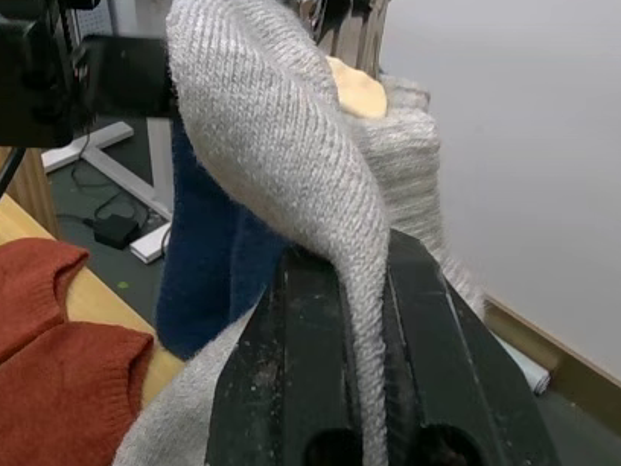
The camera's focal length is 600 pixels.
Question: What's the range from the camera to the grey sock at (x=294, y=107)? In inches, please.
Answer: 3.3 in

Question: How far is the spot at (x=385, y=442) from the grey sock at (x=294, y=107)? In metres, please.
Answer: 0.045 m

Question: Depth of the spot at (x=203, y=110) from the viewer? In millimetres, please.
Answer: 82 mm

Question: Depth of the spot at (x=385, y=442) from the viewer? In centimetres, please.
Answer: 6.9 cm

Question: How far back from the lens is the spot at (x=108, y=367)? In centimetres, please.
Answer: 33.9 cm

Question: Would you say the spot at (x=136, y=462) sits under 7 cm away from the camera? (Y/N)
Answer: N

